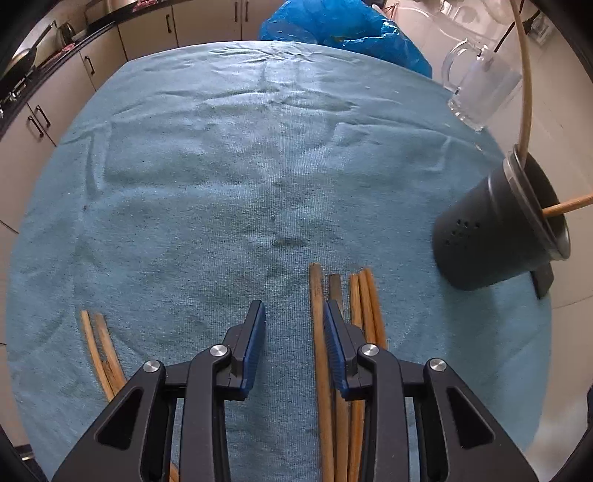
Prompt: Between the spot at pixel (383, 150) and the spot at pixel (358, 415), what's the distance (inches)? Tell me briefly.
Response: Roughly 8.4 inches.

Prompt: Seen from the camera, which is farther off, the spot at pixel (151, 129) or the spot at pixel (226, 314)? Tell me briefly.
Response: Farther: the spot at pixel (151, 129)

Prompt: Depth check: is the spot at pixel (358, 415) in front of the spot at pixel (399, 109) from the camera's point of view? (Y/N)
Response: Y.

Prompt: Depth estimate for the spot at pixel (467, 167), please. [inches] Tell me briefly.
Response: I'd estimate 8.1 inches.

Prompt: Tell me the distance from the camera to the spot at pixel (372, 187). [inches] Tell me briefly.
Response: Estimated at 6.7 inches.

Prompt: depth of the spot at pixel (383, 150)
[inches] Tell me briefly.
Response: The depth is 7.4 inches.

